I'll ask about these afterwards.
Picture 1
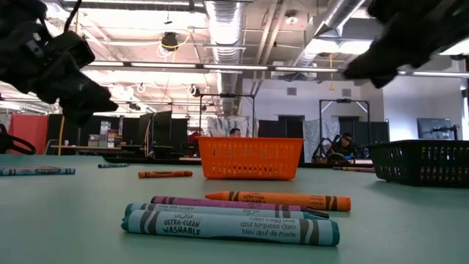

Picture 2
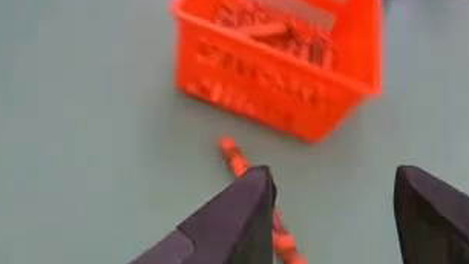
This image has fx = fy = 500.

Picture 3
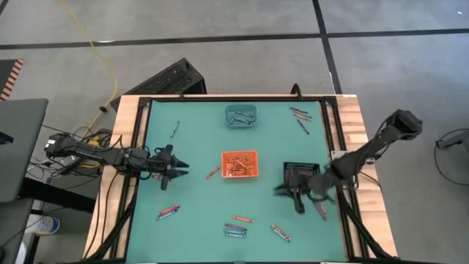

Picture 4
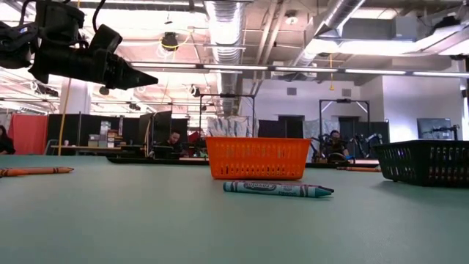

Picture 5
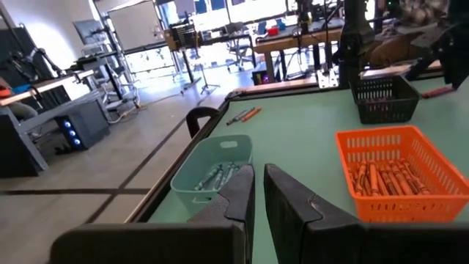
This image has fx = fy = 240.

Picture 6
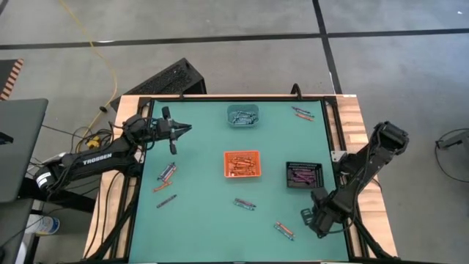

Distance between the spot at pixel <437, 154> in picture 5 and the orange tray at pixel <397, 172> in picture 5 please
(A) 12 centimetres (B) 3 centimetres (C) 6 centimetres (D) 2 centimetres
C
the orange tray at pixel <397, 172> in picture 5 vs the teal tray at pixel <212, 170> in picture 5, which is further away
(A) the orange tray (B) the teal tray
B
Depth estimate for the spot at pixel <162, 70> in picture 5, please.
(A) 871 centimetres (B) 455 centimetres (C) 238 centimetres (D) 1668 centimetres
B
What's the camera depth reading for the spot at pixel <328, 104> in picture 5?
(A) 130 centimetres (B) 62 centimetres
B
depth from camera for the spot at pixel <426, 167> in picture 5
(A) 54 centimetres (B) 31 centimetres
B
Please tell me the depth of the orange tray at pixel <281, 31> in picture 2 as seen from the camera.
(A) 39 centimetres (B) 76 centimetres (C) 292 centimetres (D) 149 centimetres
A
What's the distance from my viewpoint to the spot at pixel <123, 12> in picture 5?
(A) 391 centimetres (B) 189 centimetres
A
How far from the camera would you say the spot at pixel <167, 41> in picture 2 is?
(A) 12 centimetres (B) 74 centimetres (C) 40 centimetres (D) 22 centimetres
C
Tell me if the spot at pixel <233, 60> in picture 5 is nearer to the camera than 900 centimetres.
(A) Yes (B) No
A
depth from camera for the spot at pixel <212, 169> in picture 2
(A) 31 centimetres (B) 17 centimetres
A
